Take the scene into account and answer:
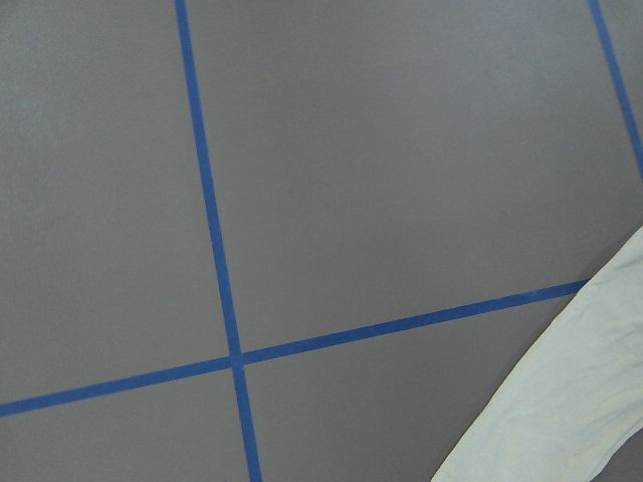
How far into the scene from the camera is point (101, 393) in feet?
1.275

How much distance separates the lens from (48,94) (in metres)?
0.426

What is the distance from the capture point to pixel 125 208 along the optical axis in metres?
0.412

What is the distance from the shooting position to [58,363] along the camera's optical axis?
1.282 ft

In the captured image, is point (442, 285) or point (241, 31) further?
point (241, 31)

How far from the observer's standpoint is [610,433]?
39.4cm

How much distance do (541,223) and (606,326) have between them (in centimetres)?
10.6

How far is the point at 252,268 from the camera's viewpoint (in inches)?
16.08

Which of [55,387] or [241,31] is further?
[241,31]

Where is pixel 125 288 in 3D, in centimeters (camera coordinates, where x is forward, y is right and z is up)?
(40.2, -16.9, -3.9)

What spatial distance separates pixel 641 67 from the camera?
1.485ft

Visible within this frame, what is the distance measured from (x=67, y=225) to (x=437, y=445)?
370 millimetres

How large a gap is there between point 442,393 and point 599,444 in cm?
13.8

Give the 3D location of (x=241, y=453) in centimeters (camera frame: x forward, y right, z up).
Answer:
(38.6, -6.6, -17.3)

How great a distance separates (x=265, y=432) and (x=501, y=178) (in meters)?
0.306

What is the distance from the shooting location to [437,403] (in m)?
0.398

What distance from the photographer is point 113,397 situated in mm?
388

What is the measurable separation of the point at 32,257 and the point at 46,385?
10.9 centimetres

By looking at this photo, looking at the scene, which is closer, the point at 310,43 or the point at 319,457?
the point at 319,457

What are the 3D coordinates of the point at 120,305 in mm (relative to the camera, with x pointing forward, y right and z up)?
(399, -173, -53)

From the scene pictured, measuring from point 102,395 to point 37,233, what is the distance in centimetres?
15.1
